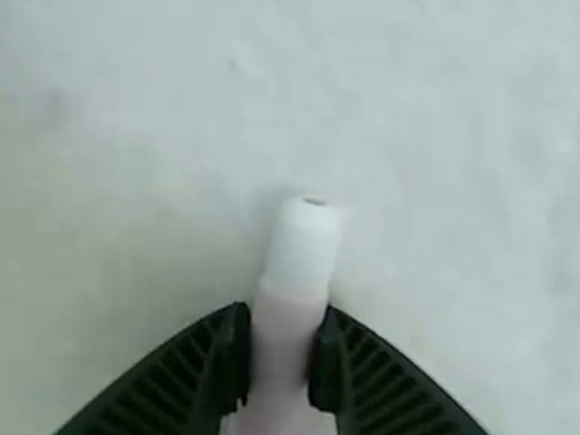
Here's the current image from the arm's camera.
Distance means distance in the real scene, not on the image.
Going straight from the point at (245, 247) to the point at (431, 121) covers 5 centimeters.
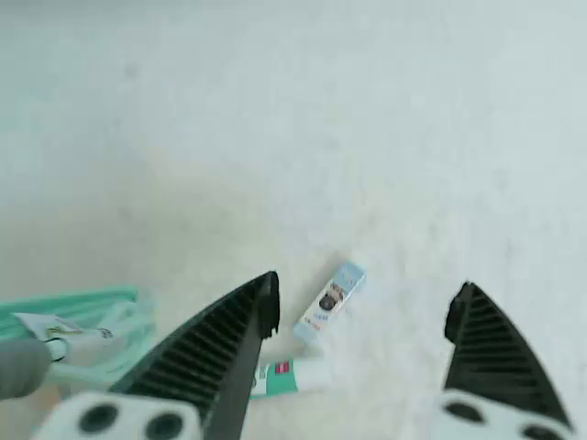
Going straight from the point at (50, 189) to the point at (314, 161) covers 20 centimeters.
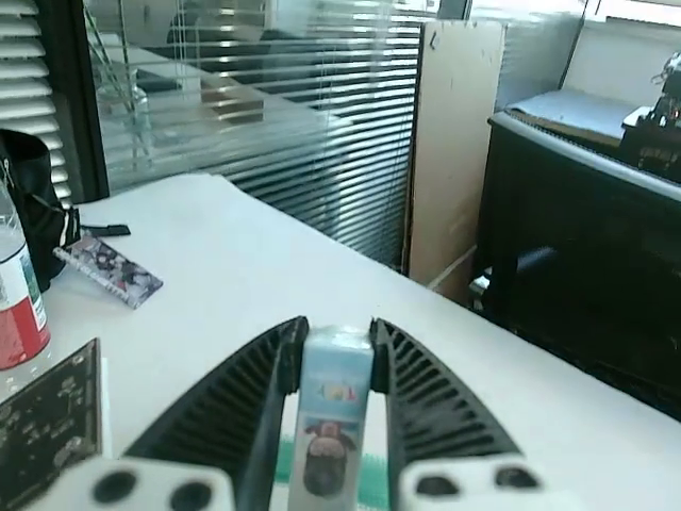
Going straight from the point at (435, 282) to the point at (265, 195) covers 57 centimeters.
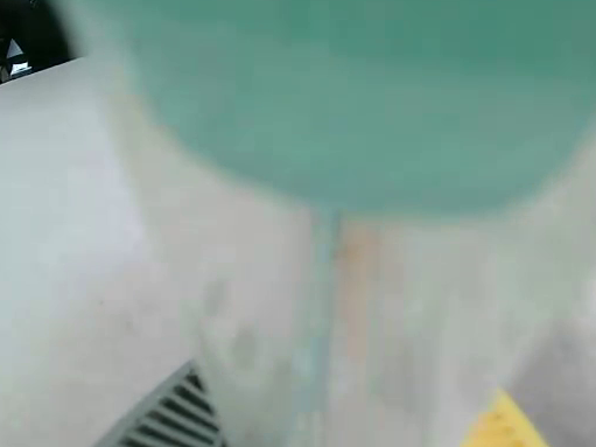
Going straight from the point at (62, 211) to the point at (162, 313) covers 10 centimeters.
